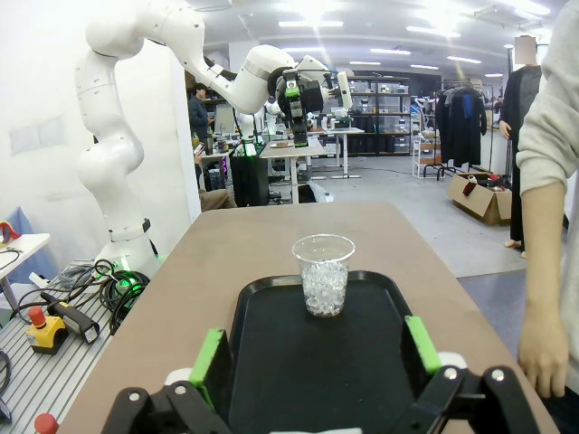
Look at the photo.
The point at (x=90, y=408) appears at a camera distance of 0.32 meters.
Of the pair the point at (x=63, y=119) and the point at (x=327, y=117), the one farther out is the point at (x=327, y=117).
Of the point at (x=437, y=155) and the point at (x=419, y=240), the one in front from the camera's view is the point at (x=419, y=240).
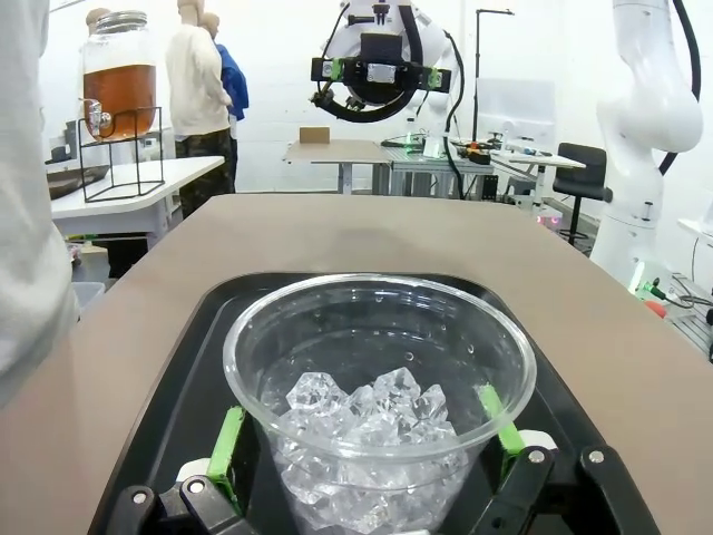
The point at (x=139, y=125) appears at a camera distance of 0.65 meters.
Of the pair the point at (x=570, y=299) and the point at (x=358, y=302), the one farther out is the point at (x=570, y=299).
Of the point at (x=320, y=398) and the point at (x=709, y=379), the one in front from the camera's view is the point at (x=320, y=398).
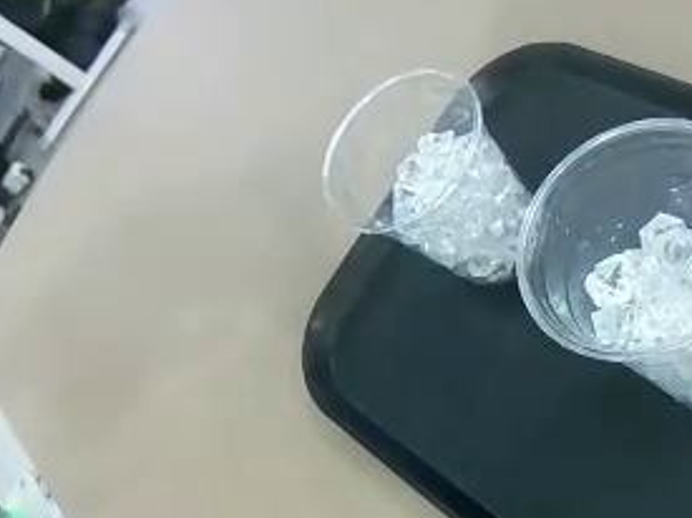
The point at (x=514, y=86) appears at a camera distance of 0.58 meters.
Of the pair the point at (x=315, y=479) and the point at (x=162, y=104), the one farther out is the point at (x=162, y=104).
Of the point at (x=273, y=1) and the point at (x=373, y=501), the one in front from the camera's view is the point at (x=373, y=501).
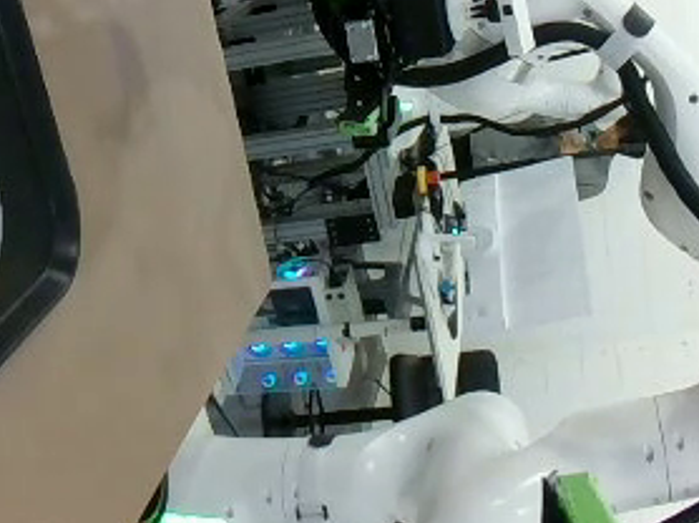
The point at (x=310, y=214) appears at a camera distance of 2.89 meters.
Of the pair the point at (x=418, y=370) and the point at (x=23, y=16), the one farther out is the point at (x=418, y=370).
Of the point at (x=566, y=378) and the point at (x=21, y=1), the one in front from the camera's view is the point at (x=21, y=1).
